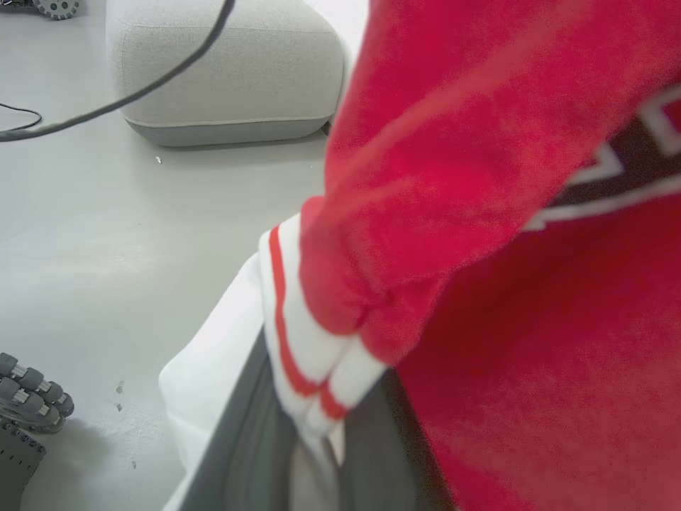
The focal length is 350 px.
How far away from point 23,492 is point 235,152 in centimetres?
65.7

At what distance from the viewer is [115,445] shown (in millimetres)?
366

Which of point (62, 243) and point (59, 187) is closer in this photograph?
point (62, 243)

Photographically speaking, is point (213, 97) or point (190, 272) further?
point (213, 97)

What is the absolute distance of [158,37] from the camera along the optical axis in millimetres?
518

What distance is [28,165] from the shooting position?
0.598 meters

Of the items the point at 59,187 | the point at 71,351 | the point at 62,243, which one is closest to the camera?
the point at 71,351

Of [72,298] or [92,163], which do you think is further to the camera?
[92,163]

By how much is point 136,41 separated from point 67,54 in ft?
2.132

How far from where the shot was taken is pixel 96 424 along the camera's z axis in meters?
0.376

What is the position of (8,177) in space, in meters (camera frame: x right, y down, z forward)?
(-0.607, -0.143, 0.570)

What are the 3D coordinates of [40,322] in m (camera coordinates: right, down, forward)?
(-0.405, 0.092, 0.430)

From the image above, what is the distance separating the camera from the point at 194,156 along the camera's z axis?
72.3cm

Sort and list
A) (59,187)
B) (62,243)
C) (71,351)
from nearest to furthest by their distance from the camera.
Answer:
(71,351) < (62,243) < (59,187)

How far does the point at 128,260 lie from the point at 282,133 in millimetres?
416

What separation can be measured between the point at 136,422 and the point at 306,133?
2.093 feet

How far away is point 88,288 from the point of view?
0.480 metres

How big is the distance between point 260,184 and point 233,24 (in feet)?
0.928

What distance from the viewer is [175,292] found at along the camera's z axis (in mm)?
505

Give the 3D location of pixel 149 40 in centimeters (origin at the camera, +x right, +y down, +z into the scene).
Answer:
(-29.9, -33.9, 51.7)

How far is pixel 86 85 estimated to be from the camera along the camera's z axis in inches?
32.05

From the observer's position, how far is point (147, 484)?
0.352 meters
